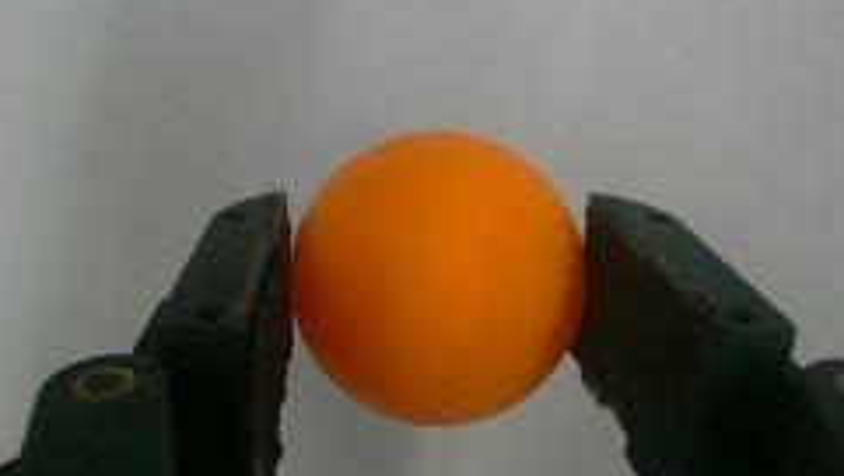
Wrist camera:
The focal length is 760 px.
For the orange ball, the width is 35 mm.
